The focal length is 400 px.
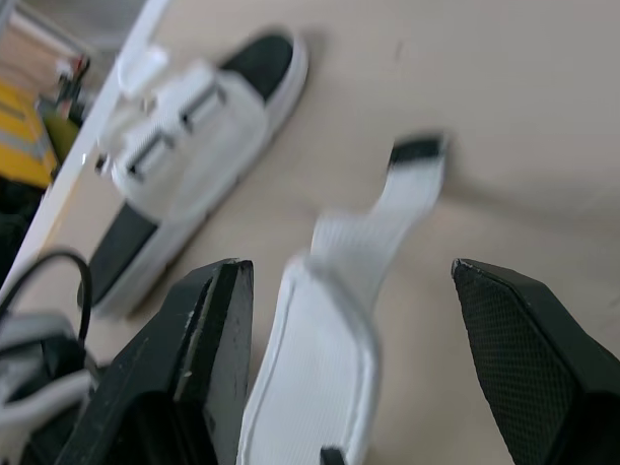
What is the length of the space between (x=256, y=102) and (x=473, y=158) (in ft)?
0.45

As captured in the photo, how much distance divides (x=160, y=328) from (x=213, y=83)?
7.72 inches

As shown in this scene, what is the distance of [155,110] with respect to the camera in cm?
23.2

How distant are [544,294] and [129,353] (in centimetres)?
7.3

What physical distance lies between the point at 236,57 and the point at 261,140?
0.08m

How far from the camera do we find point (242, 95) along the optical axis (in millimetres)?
235

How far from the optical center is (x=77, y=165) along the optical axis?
56.4 centimetres

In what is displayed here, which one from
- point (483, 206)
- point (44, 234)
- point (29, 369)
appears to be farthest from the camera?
point (44, 234)

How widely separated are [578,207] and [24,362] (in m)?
0.26

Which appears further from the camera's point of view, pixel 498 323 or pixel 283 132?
pixel 283 132

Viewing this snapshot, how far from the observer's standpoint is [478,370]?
0.293ft

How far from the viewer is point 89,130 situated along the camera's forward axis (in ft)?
1.97

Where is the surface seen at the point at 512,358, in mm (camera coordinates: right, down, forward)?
(38, 24, 73)

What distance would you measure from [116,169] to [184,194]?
4.1 centimetres

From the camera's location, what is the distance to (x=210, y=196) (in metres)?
0.26

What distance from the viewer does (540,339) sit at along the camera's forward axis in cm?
6.4

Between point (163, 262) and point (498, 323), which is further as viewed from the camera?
point (163, 262)

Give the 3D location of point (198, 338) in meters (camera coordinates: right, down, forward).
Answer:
(-0.018, 0.017, 0.062)

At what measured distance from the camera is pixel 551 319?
6.7 centimetres

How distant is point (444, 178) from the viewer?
16.2cm

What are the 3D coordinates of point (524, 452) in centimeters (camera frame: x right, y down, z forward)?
(3.8, 3.9, 6.9)

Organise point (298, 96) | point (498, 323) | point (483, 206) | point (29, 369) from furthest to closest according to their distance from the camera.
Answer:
point (298, 96)
point (29, 369)
point (483, 206)
point (498, 323)

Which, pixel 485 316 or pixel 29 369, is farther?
pixel 29 369
